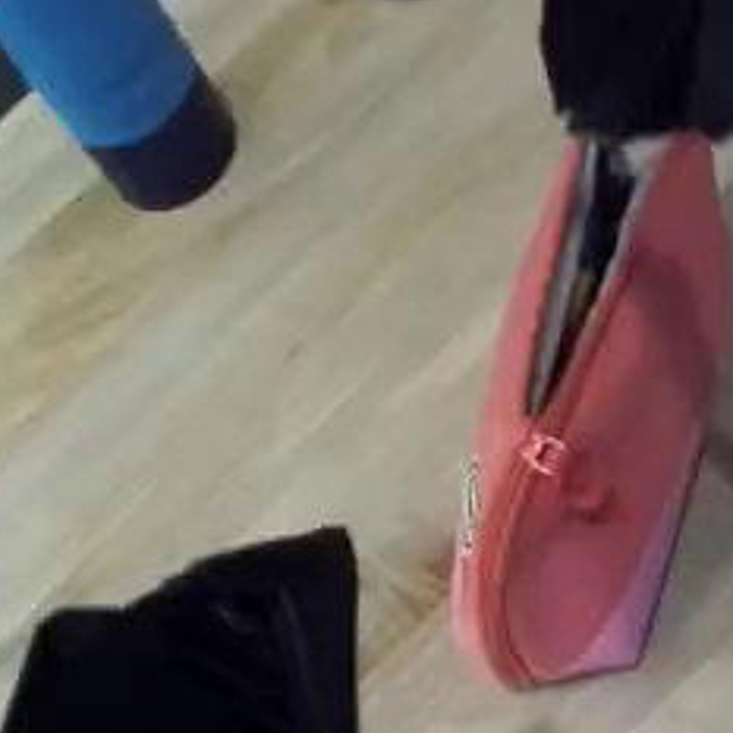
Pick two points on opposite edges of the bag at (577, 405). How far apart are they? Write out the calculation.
Real size ≈ 8.7 cm
Edge pixels: (487, 384), (701, 435)
Apparent size = √((701 − 487)² + (435 − 384)²) = 220 px
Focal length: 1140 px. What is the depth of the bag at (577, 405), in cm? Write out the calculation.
Depth = focal length × real size ÷ apparent size = 1140 × 8.7 ÷ 220 = 45.1 cm
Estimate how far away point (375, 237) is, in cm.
56.6
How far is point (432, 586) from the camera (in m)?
0.49
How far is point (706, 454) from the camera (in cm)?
47.9
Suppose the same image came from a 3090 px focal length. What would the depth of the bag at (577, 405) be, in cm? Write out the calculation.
Depth = focal length × real size ÷ apparent size = 3090 × 8.7 ÷ 220 = 122.2 cm
